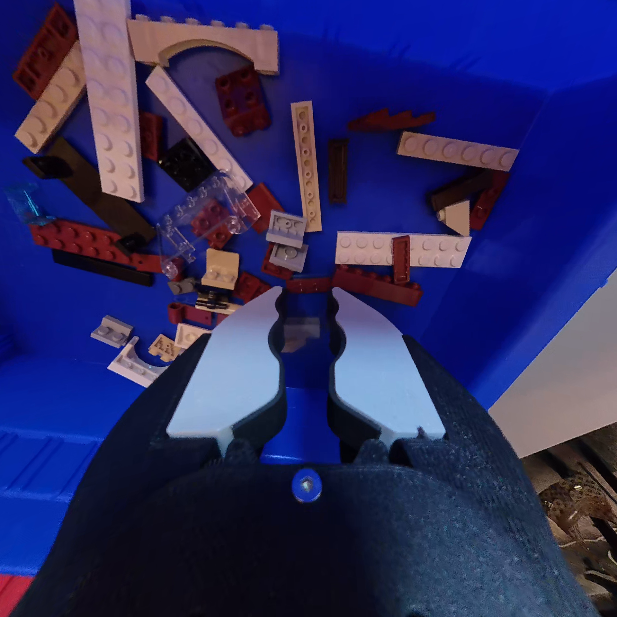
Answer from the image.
Prompt: What's the camera depth reading for the long dark red brick at x=377, y=287?
Response: 135 mm

Prompt: Range to pixel x=299, y=315?
Response: 154 mm

Prompt: What's the camera depth reading for the blue bin at x=500, y=67?
Response: 91 mm

Prompt: Length of the straight line joining pixel x=493, y=61 and the short dark red plate at x=308, y=285?
Response: 110 mm

Prompt: I need to know which of the short dark red plate at x=308, y=285 and pixel x=607, y=443 is farther from the camera.
Response: pixel x=607, y=443

Prompt: Find the distance between pixel x=21, y=451 and pixel x=486, y=197.
Response: 260 mm

